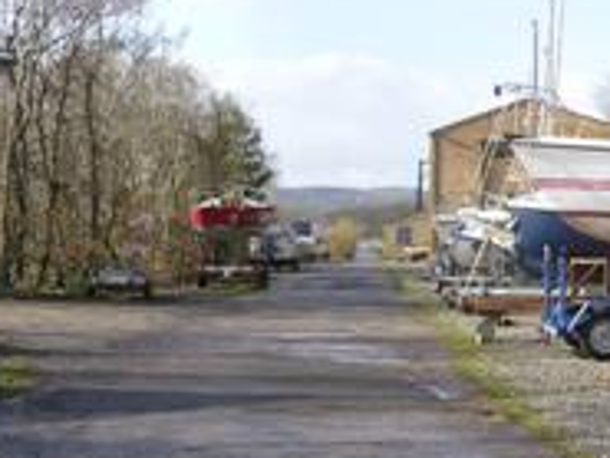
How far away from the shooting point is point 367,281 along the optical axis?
5736 centimetres

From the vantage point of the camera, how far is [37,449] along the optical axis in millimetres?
12323

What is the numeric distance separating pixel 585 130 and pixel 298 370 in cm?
4262

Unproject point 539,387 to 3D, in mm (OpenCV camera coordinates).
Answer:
(2231, 1511, 17248)

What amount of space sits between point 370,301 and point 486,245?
824cm

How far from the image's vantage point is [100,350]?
73.3 ft

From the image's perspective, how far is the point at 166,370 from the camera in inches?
757

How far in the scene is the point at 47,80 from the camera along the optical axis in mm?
41164

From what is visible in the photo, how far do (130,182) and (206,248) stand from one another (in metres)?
5.60

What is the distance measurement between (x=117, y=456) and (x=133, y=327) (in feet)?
51.8

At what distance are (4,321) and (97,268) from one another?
42.8ft

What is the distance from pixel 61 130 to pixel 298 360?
21.8 metres

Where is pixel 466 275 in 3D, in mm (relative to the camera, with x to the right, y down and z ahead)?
(3176, 912, 35636)

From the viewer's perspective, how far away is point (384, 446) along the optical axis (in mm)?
12649

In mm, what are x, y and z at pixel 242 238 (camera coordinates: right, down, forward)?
(-1899, 304, 54713)

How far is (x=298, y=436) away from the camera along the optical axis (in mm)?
13210

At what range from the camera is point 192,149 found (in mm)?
57745

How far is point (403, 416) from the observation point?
579 inches
